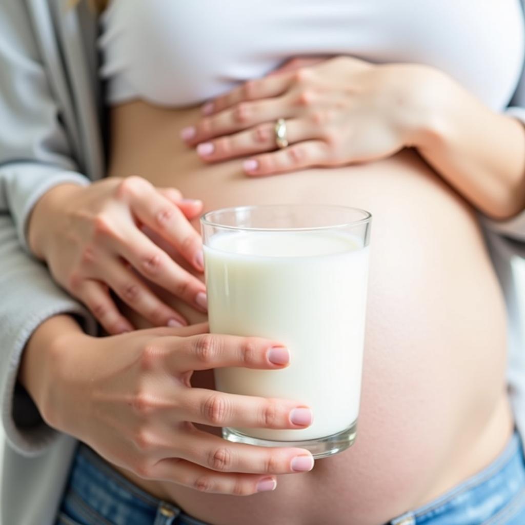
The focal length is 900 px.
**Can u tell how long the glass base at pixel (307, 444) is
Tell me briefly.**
Best guess, 0.068 m.

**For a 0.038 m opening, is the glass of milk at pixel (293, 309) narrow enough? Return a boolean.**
False

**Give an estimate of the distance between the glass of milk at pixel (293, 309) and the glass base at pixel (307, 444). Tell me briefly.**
roughly 0.076 m

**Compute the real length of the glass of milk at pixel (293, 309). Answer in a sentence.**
I'd guess 0.127 m.

